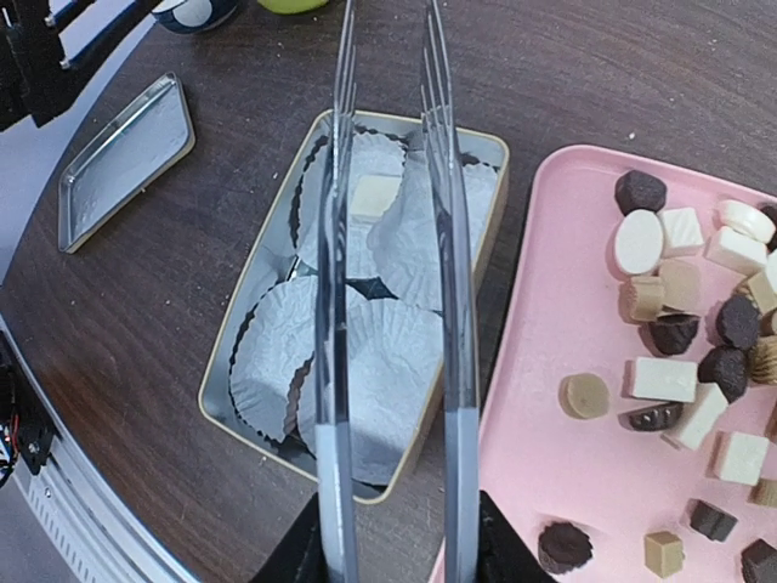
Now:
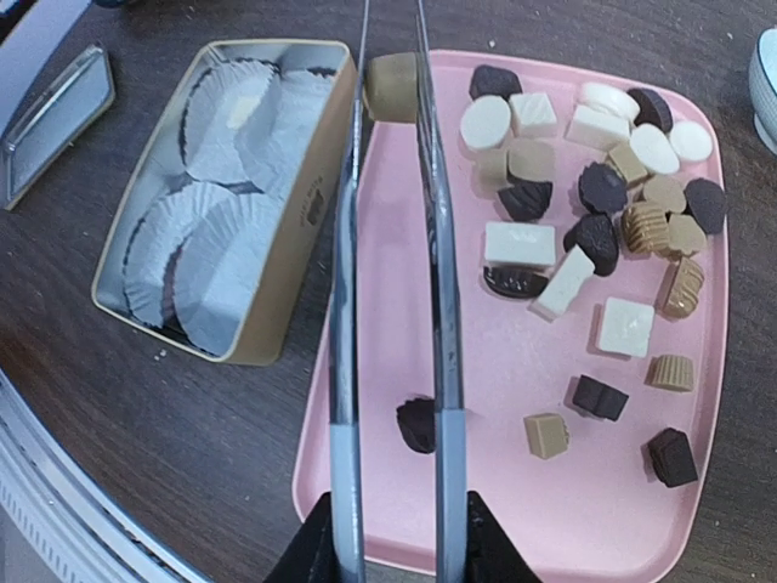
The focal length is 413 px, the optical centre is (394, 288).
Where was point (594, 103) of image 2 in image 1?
[735, 223]
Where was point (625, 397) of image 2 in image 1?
[735, 521]
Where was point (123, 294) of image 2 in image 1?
[228, 394]
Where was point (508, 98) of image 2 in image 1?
[659, 214]
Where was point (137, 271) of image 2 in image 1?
[244, 368]
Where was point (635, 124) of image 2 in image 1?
[770, 248]
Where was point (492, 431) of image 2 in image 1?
[614, 548]
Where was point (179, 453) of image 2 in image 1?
hidden
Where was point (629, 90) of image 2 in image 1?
[763, 207]
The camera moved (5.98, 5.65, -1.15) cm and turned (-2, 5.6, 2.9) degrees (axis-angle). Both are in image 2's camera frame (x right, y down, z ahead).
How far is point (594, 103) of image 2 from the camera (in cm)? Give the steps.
Same point in image 1: (735, 223)
Lens distortion: too large to triangulate
Depth ~ 20.8 cm
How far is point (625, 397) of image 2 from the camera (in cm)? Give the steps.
Same point in image 1: (735, 521)
Lens distortion: too large to triangulate
Depth ~ 17.3 cm
